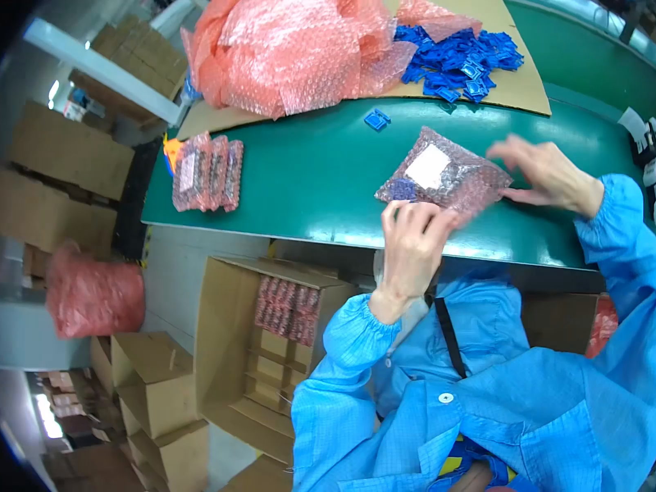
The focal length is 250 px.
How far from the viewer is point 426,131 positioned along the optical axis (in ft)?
1.032

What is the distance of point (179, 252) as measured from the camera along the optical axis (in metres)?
1.551

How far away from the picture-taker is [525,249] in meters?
0.270

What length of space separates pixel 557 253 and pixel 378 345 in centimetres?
28.9

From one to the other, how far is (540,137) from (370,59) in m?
0.319

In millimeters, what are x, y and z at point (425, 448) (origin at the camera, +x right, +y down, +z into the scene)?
(88, 195, 171)

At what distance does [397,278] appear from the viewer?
0.293 meters

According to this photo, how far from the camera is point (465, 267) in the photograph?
1.675 ft

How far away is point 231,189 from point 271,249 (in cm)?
91.9

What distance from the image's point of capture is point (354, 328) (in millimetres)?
311

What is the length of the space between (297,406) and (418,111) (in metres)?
0.492

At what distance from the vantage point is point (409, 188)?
30.4 cm

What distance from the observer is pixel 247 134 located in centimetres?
45.8

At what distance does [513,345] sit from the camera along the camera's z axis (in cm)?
37.2

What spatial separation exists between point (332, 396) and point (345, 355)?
68mm

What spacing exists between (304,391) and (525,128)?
524 mm

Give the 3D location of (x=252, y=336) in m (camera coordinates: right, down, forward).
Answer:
(-0.298, 0.347, 0.913)

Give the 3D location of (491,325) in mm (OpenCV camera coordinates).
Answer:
(331, 167, 422)
